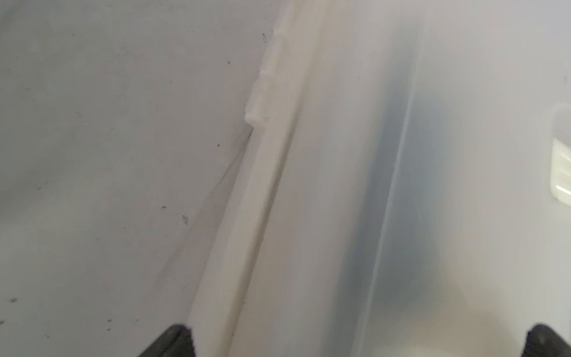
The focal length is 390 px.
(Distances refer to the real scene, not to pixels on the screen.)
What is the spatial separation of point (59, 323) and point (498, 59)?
0.19 meters

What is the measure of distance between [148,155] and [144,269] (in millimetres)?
46

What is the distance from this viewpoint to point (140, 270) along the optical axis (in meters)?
0.19

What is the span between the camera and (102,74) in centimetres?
18.7

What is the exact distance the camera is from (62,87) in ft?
0.60

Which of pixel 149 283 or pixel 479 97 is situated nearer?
pixel 479 97

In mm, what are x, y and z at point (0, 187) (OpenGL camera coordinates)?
(-104, -1, -175)

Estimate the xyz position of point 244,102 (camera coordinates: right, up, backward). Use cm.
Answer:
(-1.9, 3.7, -20.6)

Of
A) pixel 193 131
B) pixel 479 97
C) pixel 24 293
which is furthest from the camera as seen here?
pixel 193 131

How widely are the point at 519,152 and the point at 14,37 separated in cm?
19.8

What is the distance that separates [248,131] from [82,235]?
7.9 cm

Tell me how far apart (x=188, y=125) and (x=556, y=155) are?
158mm

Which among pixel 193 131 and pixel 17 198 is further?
pixel 193 131

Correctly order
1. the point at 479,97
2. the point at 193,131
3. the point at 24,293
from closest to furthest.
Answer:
1. the point at 479,97
2. the point at 24,293
3. the point at 193,131

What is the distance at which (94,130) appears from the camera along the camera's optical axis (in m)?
0.18

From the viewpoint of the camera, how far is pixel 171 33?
0.645 feet

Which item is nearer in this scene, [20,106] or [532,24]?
[532,24]

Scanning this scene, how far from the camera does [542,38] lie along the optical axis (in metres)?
0.12

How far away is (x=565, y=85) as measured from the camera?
0.403ft

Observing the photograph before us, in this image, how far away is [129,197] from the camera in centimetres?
18.8

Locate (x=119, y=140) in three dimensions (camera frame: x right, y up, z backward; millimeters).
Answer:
(-69, 17, -188)

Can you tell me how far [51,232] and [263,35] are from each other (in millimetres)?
123

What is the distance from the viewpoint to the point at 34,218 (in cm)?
17.8
